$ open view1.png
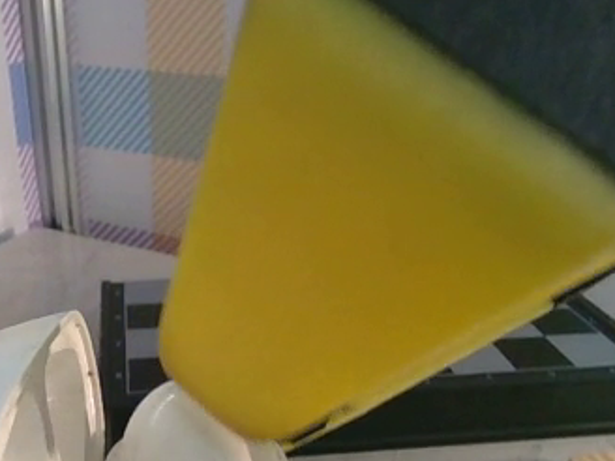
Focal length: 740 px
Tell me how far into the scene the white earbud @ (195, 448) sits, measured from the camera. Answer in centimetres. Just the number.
7
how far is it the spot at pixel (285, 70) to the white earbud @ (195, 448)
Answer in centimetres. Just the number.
4
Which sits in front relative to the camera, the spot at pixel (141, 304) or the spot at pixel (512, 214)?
spot at pixel (512, 214)
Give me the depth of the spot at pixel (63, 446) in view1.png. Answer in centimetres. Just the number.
7
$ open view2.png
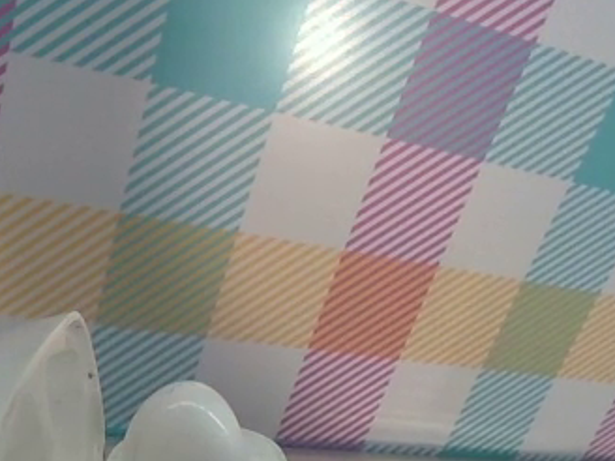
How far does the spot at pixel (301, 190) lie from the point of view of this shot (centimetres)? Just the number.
54
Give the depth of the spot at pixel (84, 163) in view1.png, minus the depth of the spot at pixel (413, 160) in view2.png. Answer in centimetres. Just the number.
26
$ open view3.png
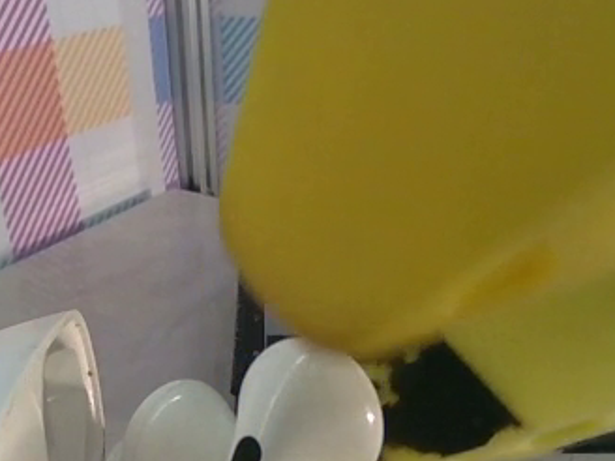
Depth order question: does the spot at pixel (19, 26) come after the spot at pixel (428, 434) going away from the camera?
yes
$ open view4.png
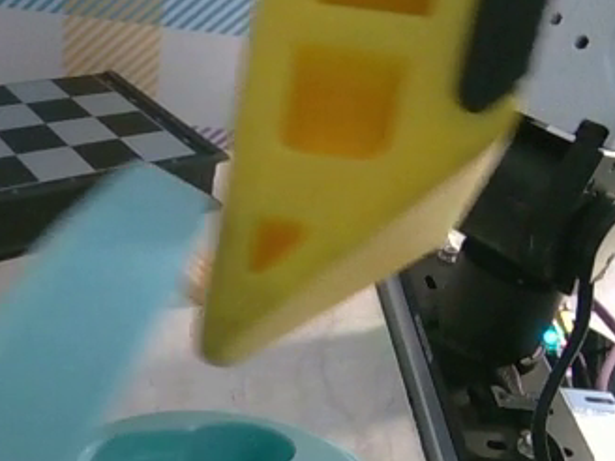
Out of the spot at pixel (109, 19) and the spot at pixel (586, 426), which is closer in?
spot at pixel (586, 426)
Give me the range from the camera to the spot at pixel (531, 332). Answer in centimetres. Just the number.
43
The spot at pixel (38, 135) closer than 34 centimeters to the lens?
no
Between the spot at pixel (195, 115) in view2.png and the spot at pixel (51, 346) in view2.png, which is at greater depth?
spot at pixel (195, 115) in view2.png
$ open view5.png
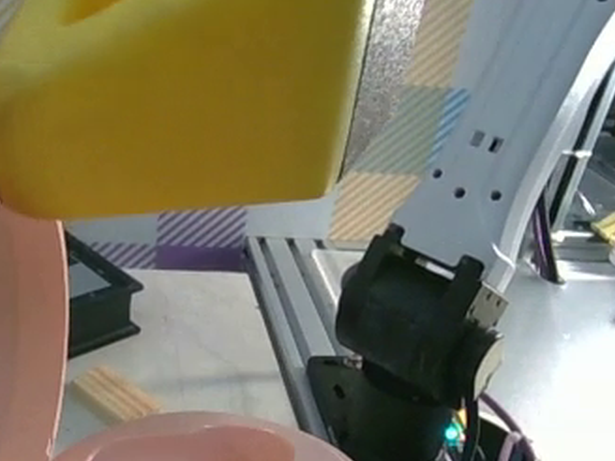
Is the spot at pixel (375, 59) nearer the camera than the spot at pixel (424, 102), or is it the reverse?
spot at pixel (375, 59)
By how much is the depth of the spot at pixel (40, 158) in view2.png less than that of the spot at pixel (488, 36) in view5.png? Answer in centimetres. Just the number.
26
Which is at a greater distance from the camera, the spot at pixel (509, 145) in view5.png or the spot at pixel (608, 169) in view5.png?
spot at pixel (608, 169) in view5.png
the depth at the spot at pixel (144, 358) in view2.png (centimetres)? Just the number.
54
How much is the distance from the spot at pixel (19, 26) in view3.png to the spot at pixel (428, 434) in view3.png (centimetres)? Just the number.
62
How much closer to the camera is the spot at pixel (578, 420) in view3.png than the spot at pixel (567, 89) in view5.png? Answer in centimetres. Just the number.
31
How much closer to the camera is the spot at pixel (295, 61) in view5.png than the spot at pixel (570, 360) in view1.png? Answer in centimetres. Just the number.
42
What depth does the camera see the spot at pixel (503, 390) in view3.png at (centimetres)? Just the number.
10
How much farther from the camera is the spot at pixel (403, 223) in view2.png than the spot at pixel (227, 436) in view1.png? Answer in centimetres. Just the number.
51
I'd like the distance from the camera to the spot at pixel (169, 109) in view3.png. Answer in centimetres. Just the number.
80
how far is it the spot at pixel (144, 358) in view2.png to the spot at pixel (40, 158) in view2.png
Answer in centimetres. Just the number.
17
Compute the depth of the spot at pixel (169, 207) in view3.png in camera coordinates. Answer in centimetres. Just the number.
73
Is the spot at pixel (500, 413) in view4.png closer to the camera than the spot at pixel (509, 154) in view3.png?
no
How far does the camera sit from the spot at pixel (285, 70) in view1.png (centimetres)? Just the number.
6
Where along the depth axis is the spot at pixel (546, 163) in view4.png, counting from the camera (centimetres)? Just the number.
37
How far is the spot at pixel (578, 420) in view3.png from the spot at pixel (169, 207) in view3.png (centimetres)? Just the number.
66
